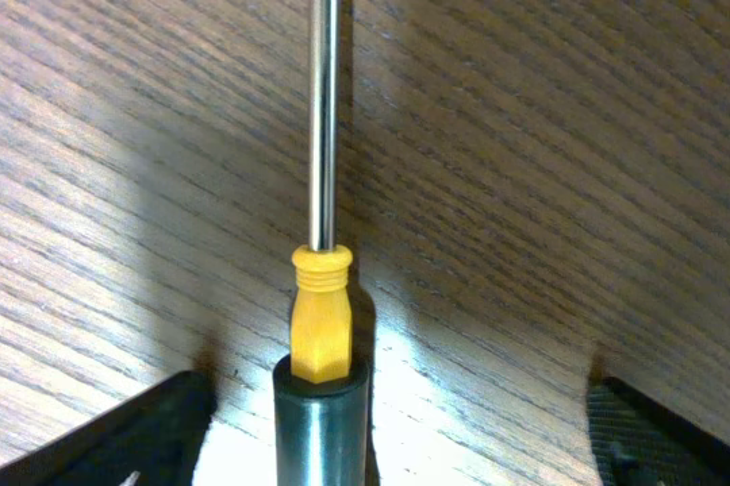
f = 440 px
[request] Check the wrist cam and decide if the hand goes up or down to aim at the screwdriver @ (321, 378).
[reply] That's a move up.
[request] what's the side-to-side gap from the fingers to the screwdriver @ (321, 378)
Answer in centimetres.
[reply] Approximately 1.3 centimetres left.
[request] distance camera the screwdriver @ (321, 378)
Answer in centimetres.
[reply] I'd say 7.9 centimetres.
